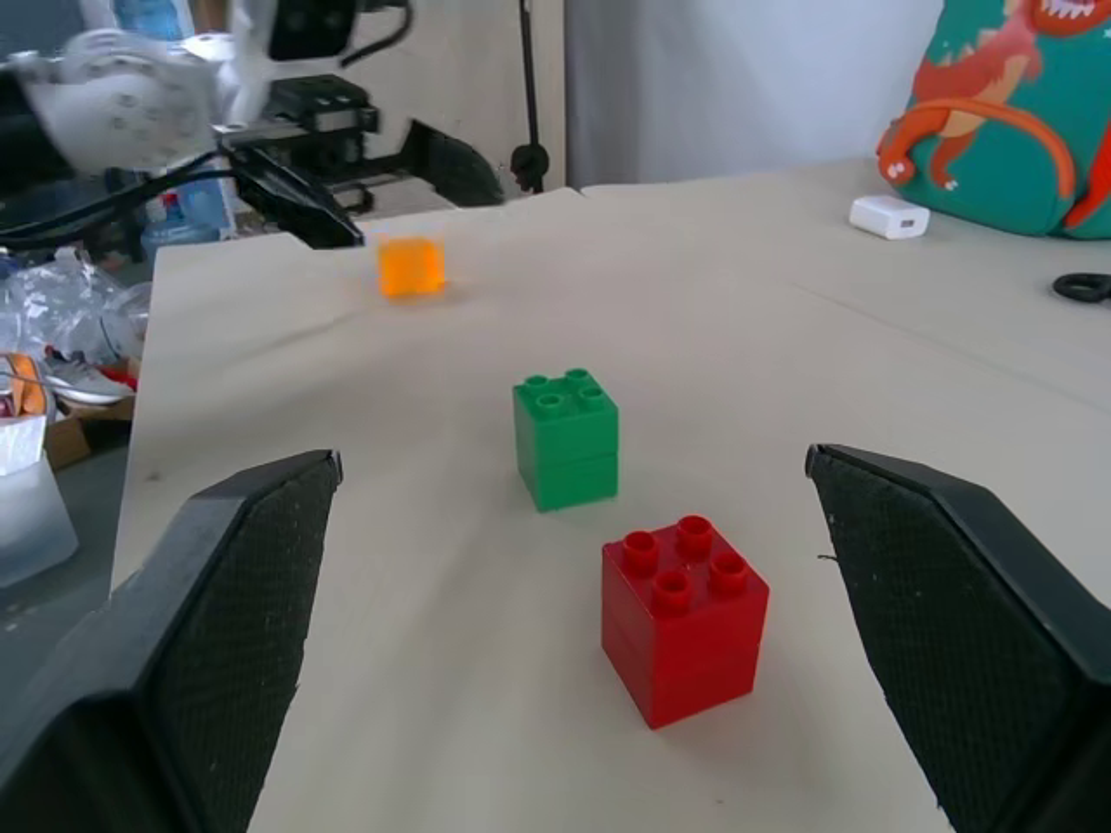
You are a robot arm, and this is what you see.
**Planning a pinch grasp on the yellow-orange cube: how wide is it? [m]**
0.043 meters.

